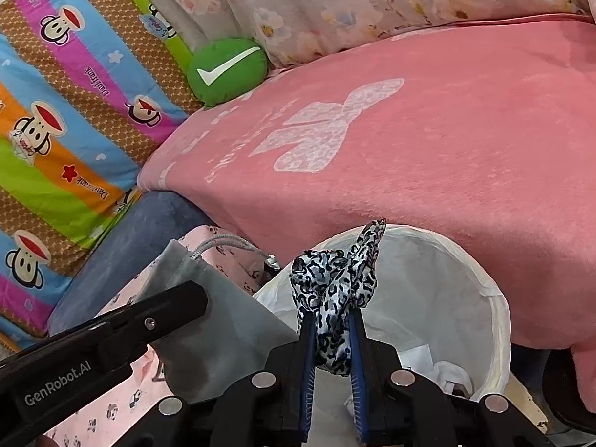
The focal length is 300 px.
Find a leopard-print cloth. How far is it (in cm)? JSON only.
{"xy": [331, 281], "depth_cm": 12.1}
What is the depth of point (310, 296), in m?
0.123
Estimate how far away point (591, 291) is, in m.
0.179
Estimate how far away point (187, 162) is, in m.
0.718
